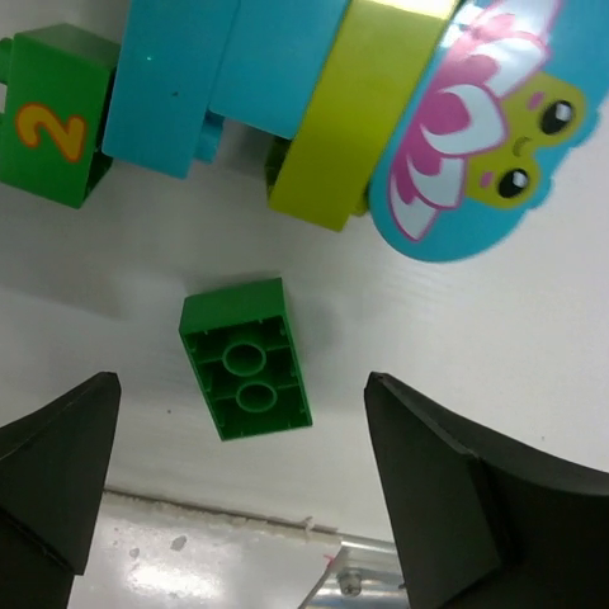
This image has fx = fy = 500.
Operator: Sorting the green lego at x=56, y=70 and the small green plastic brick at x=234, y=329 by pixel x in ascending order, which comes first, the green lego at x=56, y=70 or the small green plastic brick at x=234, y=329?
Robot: the green lego
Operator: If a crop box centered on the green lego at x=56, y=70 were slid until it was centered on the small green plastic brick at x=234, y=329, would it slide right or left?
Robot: right
